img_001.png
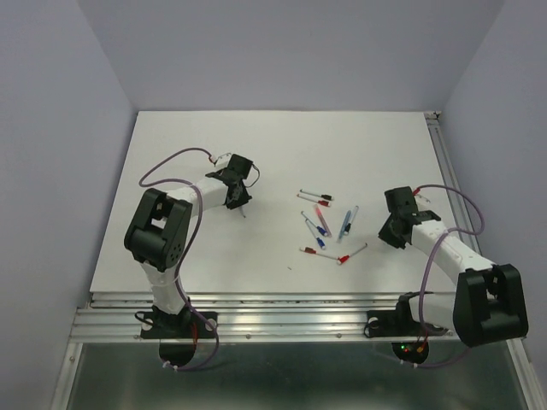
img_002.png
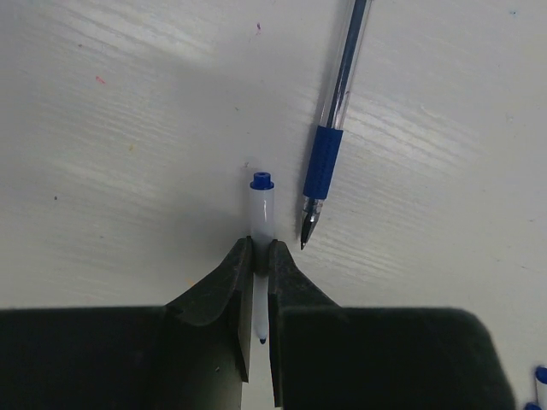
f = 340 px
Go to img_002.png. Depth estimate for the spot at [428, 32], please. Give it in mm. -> Approx. 131 mm
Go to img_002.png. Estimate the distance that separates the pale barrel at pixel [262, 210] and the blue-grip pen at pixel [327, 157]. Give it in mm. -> Approx. 34 mm
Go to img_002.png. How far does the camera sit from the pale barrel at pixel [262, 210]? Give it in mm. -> Approx. 141 mm
